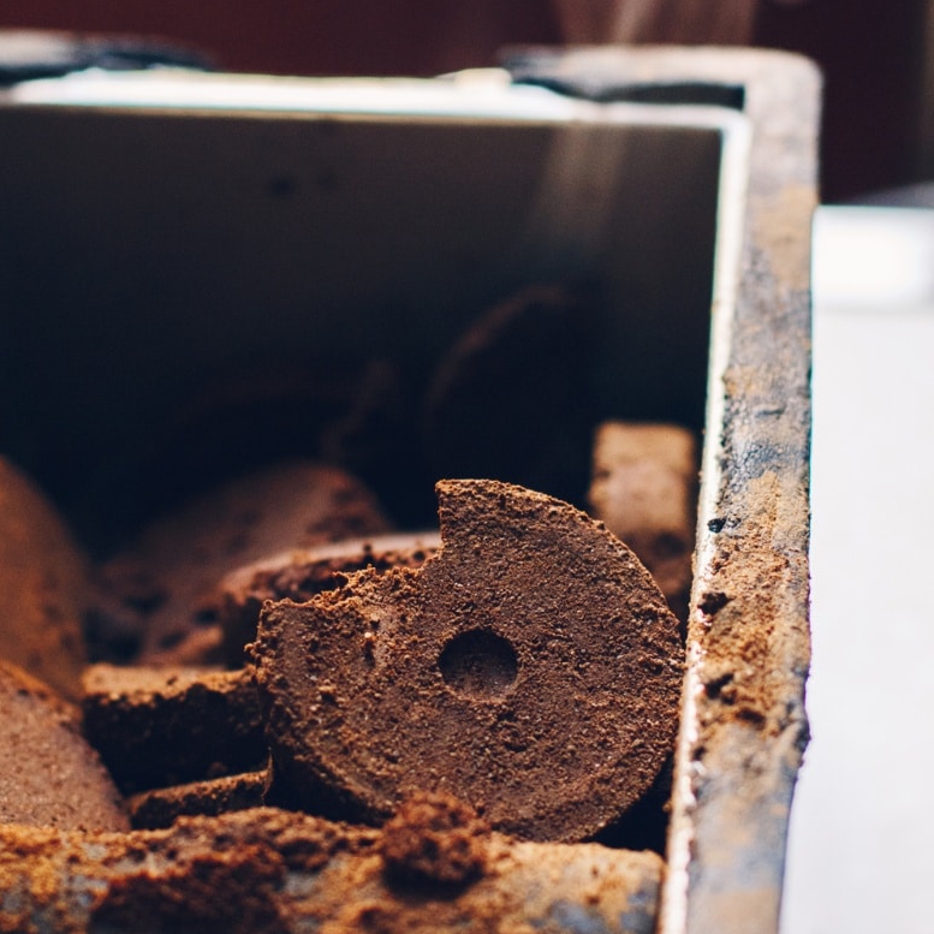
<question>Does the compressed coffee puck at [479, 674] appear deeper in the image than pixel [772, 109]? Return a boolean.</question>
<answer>False</answer>
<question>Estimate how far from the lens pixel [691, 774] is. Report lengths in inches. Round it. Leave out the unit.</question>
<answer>12</answer>
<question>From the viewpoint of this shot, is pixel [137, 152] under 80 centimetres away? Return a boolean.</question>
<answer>True</answer>
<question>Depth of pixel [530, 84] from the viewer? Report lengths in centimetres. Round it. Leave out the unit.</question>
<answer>42</answer>
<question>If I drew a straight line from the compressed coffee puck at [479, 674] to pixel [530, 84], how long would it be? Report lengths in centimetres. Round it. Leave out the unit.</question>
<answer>16</answer>
